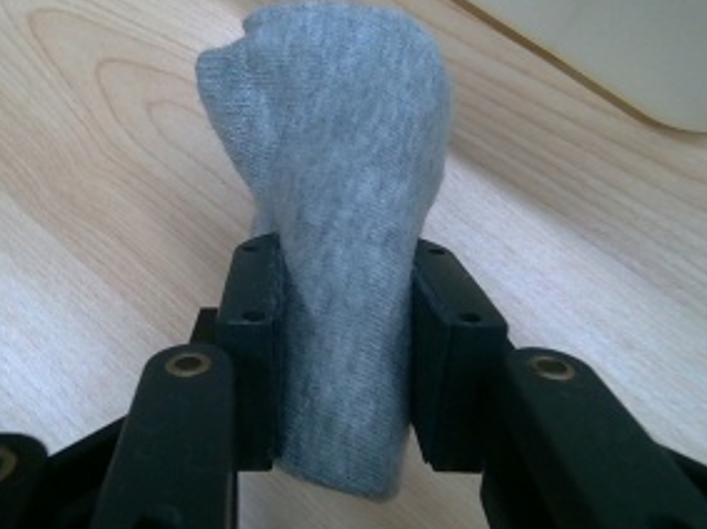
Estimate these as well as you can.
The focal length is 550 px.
[request] How much is the distance from point <68, 270> to the rolled grey sock at <333, 213>, in cm?
[reply] 9.1 cm
[request] Less than 20 cm between the lens and point <678, 198>? Answer yes or no.
[reply] yes
[request] Depth ordering question: the rolled grey sock at <333, 213> in front of point <668, 388> relative to the camera? Answer yes or no.
[reply] yes
